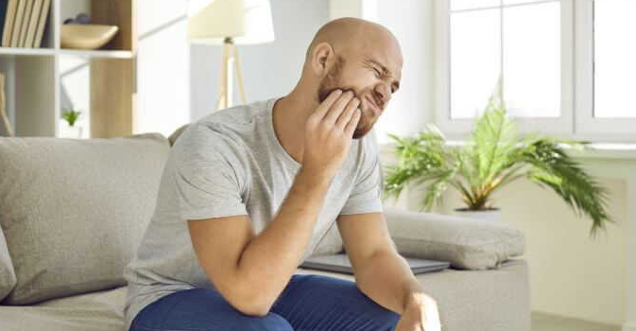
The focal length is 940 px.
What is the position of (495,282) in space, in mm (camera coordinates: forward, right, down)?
(2631, 496, 326)

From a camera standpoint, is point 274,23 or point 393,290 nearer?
point 393,290

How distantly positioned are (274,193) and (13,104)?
7.48 ft

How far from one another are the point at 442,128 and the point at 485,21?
1.89 ft

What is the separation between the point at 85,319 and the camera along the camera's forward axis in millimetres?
2020

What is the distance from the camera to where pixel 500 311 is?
2635 millimetres

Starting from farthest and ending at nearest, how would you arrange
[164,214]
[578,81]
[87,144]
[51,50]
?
[578,81]
[51,50]
[87,144]
[164,214]

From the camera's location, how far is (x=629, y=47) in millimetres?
4080

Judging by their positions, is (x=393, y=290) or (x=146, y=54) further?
(x=146, y=54)

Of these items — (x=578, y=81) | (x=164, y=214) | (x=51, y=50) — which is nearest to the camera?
(x=164, y=214)

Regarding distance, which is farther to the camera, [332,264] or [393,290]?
[332,264]

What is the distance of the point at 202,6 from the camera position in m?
3.73

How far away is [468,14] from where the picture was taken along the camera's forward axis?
15.3 ft

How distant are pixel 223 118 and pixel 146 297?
0.37 m

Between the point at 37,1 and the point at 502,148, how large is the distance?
6.34 feet

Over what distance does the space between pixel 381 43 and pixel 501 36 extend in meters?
2.86

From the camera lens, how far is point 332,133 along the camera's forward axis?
1654 mm

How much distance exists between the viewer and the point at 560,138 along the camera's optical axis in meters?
4.13

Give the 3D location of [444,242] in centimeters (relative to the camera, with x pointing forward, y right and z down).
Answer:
(267, 36, 22)

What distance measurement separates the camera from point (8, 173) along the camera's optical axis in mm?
2220

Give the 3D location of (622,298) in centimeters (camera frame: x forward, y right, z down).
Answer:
(397, 128, 56)

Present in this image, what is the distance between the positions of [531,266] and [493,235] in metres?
1.62

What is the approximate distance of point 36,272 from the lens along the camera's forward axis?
7.10ft
